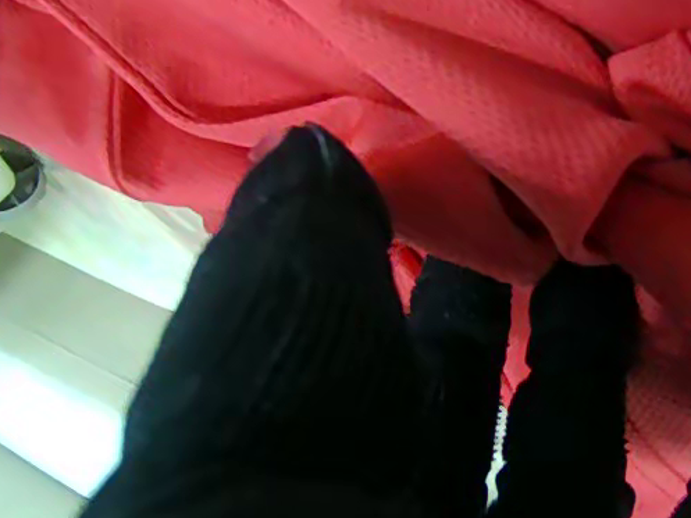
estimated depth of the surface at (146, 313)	67.3 cm.
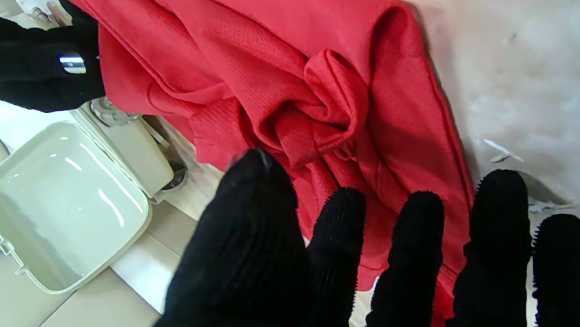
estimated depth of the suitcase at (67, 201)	70.1 cm.
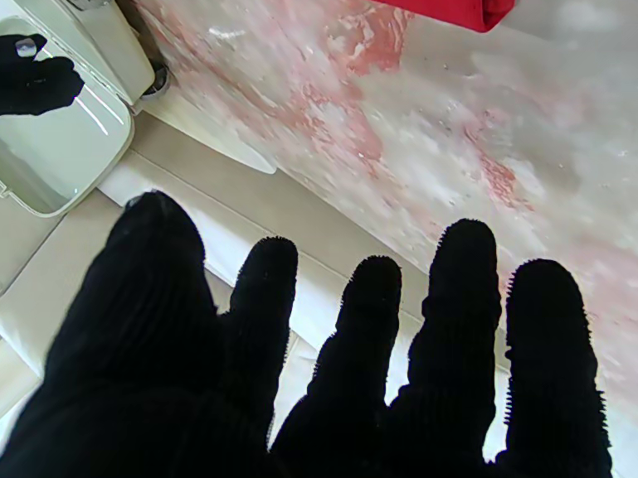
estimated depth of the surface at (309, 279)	53.7 cm.
